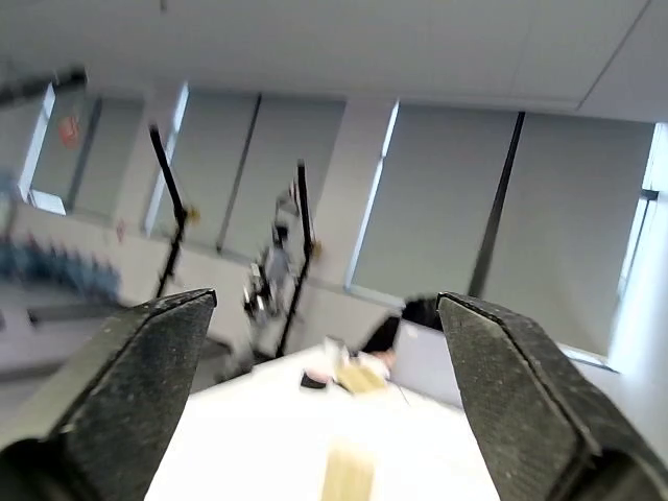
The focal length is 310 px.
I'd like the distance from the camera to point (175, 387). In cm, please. 8
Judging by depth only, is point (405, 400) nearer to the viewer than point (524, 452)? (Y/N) N
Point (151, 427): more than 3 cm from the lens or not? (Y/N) Y
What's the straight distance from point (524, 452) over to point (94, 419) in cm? 8
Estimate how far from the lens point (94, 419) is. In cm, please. 5
